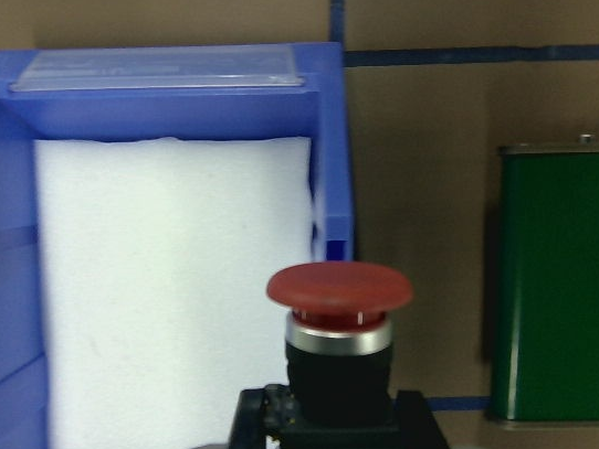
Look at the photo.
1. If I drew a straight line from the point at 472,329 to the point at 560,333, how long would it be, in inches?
2.9 in.
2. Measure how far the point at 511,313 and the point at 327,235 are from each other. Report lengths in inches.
5.4 in.
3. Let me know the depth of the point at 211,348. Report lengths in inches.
12.8 in.
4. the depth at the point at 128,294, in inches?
12.8 in.
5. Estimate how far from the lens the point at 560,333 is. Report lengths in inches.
11.3 in.
